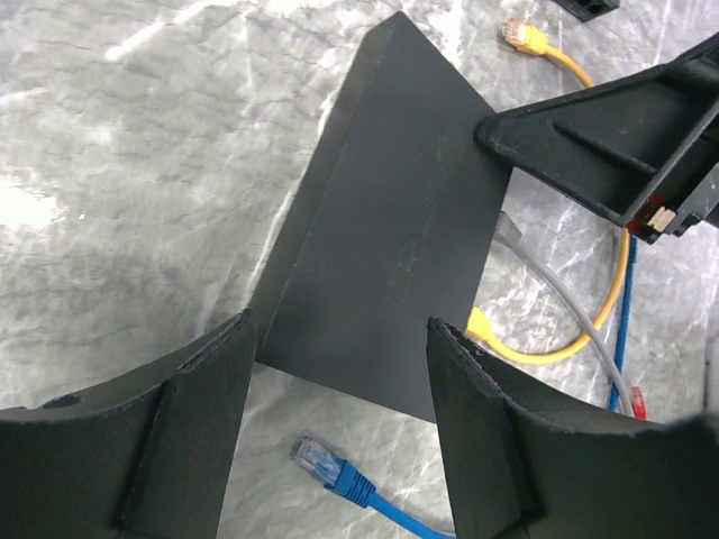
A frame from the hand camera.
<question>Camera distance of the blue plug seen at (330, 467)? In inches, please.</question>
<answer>7.4 in</answer>
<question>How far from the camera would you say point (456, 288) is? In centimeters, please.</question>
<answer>21.3 cm</answer>
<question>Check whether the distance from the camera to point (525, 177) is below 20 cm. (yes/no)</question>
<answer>No</answer>
